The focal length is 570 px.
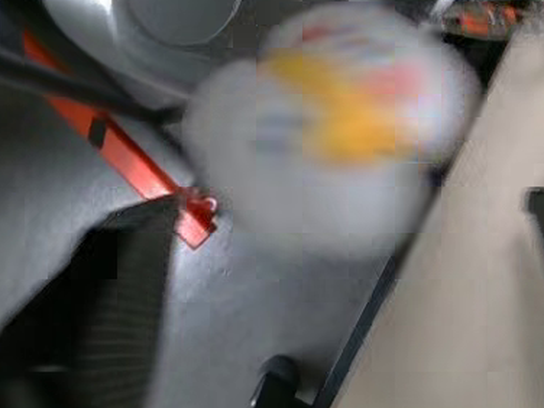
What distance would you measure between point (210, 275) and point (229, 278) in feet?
0.089

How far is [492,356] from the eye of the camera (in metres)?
0.121

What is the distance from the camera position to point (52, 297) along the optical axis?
0.071 m

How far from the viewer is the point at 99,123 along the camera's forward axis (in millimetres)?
814

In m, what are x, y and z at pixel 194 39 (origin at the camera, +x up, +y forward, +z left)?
(0.067, 0.230, 0.031)

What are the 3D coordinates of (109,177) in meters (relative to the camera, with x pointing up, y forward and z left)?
(0.040, 0.855, 0.240)

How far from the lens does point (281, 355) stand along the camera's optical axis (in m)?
0.823

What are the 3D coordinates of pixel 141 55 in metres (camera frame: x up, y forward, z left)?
(0.058, 0.223, 0.051)

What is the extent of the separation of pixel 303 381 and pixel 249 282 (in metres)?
0.158

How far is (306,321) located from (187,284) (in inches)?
6.93

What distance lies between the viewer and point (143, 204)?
9.6 centimetres

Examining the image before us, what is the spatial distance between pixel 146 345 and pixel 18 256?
0.886 metres

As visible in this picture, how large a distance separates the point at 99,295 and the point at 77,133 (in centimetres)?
84.1

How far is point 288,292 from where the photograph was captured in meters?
0.812

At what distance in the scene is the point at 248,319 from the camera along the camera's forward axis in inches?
32.39

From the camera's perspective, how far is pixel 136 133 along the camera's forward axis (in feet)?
2.693

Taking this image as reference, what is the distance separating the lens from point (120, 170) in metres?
0.811

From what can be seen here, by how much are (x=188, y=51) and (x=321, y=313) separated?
62.5 cm
